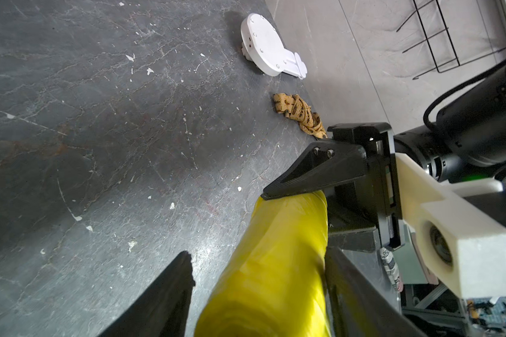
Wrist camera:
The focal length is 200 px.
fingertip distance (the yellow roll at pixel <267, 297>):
0.027 m
